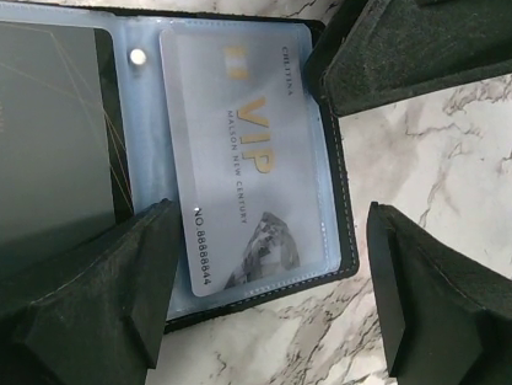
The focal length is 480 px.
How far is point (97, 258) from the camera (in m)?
0.10
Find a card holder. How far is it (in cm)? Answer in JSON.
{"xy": [140, 123], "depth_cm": 14.6}
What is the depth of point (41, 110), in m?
0.12
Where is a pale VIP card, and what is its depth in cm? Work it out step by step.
Location: (236, 99)
Edge pixels: (227, 27), (260, 280)
Span in pixels = √((260 − 227)² + (280 − 27)²) = 255 px
True span ≈ 8.9 cm
Distance from the camera = focal length × true span ÷ span in pixels = 480 × 8.9 ÷ 255 = 16.8 cm
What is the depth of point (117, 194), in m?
0.14
